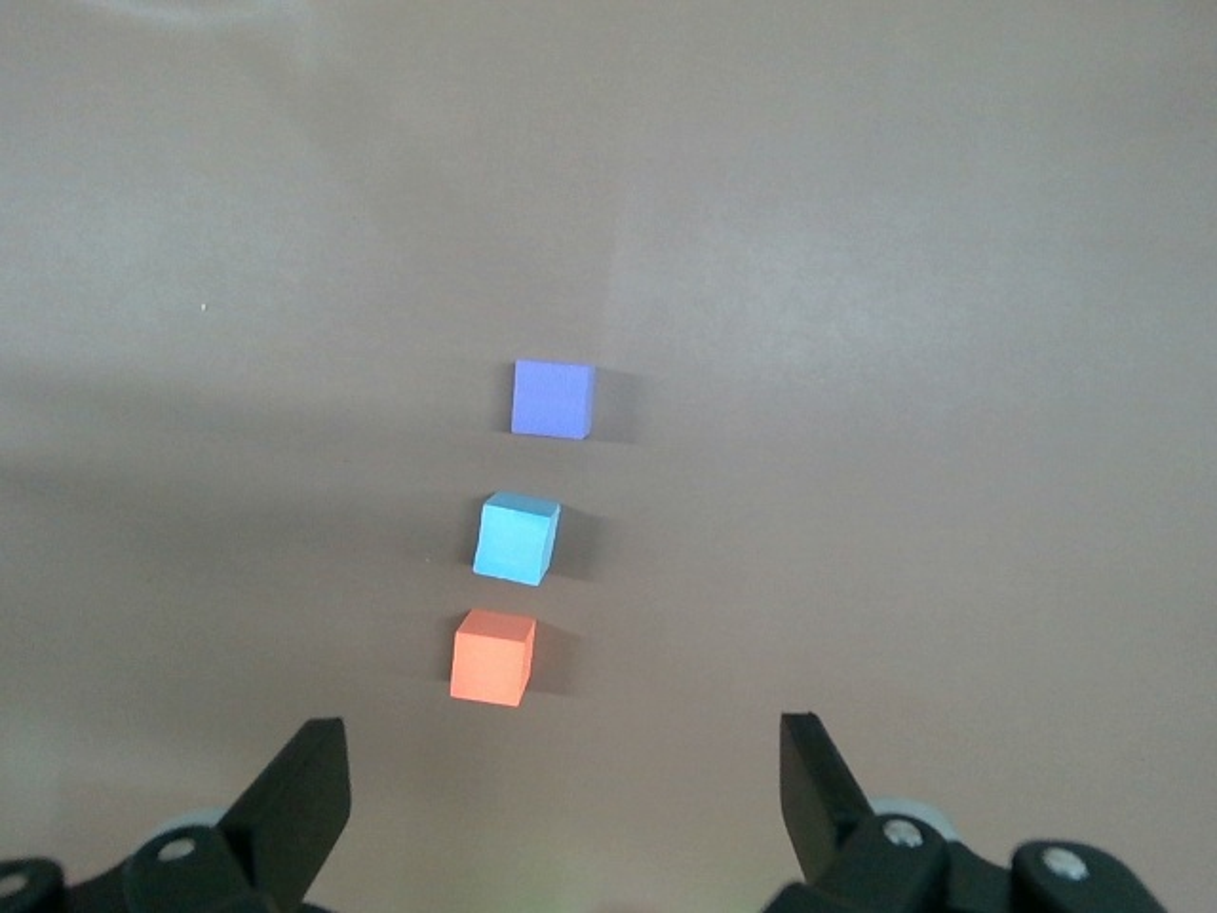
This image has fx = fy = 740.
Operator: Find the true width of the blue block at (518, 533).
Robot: 0.063 m
